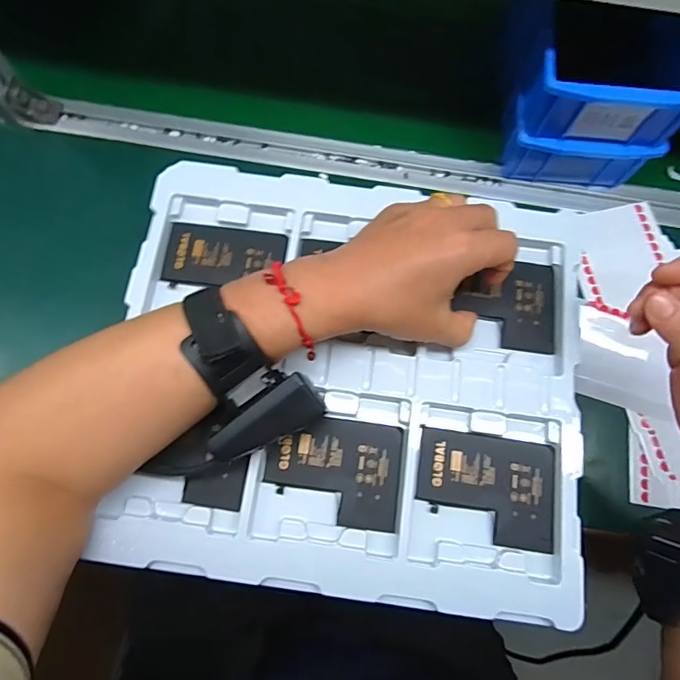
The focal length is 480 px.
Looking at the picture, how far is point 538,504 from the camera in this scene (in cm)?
31.0

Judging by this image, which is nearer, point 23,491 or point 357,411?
point 23,491

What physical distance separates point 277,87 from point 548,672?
121.1 cm

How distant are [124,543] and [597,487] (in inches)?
15.31

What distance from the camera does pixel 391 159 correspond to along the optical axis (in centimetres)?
49.6

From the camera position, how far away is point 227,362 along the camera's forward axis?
0.258m

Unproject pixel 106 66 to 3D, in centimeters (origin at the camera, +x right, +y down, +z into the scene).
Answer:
(-26.9, -31.5, 54.7)

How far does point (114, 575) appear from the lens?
0.427 m

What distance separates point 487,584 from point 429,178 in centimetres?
37.6

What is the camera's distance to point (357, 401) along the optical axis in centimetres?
32.5

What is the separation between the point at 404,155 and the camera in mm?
497

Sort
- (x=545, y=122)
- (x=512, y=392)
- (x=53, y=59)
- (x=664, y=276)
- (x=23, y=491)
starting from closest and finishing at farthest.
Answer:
1. (x=23, y=491)
2. (x=664, y=276)
3. (x=512, y=392)
4. (x=545, y=122)
5. (x=53, y=59)

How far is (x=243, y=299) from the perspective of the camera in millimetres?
268

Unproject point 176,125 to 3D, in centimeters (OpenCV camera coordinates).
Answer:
(-17.3, -22.6, 50.1)

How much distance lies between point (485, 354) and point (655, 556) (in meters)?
0.156

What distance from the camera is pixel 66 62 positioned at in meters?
0.518

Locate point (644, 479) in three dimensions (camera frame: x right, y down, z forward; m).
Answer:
(0.261, 0.119, 0.408)

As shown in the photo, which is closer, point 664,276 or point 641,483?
point 664,276

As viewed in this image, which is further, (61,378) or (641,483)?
(641,483)

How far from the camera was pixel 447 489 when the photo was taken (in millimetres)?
312

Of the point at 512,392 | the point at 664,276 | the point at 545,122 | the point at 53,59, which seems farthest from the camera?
the point at 53,59

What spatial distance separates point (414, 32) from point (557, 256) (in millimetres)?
411

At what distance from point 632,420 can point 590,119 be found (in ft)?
0.863
